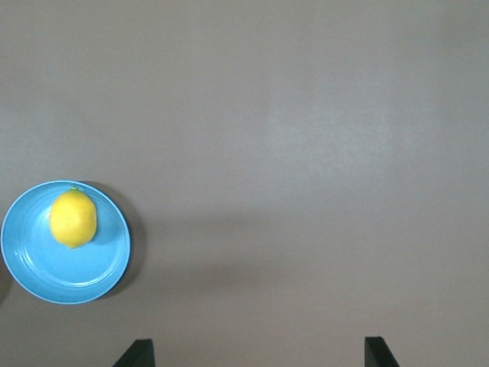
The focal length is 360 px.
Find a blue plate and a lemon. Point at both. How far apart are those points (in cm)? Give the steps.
Blue plate: at (61, 275), depth ≈ 57.7 cm
Lemon: at (73, 213), depth ≈ 52.0 cm
Gap in the image plane ≈ 11.4 cm
Depth gap = 57.7 − 52.0 = 5.7 cm
Distance = √(gap in the image plane² + depth gap²) = √(11.4² + 5.7²) = 12.7 cm
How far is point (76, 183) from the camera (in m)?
0.55
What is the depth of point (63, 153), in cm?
56.9
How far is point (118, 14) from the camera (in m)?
0.55
